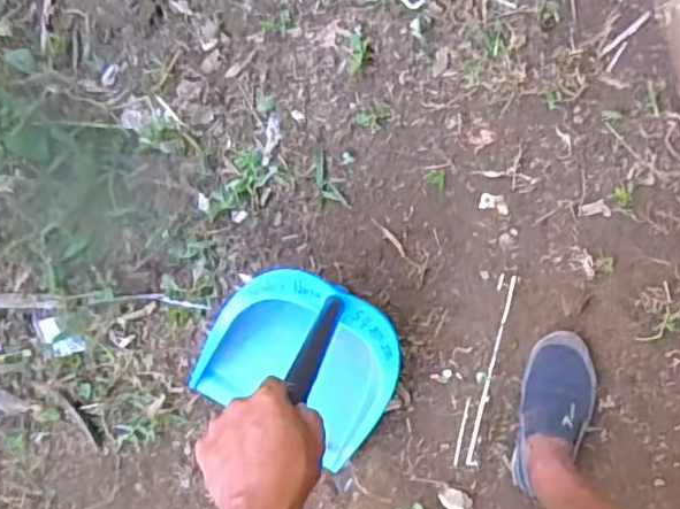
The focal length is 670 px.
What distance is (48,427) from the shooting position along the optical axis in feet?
3.77

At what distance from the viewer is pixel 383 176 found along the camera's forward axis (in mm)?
1090

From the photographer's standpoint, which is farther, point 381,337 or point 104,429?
point 104,429

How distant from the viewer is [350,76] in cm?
104.4

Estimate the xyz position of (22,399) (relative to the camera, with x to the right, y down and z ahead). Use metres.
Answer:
(-0.537, 0.247, 1.166)

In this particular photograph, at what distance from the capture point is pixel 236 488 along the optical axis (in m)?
0.49

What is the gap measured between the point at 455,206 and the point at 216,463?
676mm

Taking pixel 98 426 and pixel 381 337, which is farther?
pixel 98 426

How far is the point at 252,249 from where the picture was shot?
110.6cm

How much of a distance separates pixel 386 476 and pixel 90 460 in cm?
49.0

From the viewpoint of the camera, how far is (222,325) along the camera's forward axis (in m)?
1.04

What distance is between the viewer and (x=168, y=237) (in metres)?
1.10

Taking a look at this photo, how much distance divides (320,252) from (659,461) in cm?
65.2

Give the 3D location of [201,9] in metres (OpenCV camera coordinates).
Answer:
(-0.208, -0.372, 1.044)

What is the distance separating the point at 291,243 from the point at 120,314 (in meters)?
0.30

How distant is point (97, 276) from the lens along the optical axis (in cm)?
111.1

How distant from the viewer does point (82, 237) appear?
111.4 centimetres

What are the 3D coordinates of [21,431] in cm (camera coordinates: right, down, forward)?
(-54.0, 30.2, 116.8)

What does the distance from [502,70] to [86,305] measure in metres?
0.76

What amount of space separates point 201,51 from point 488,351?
0.65 m
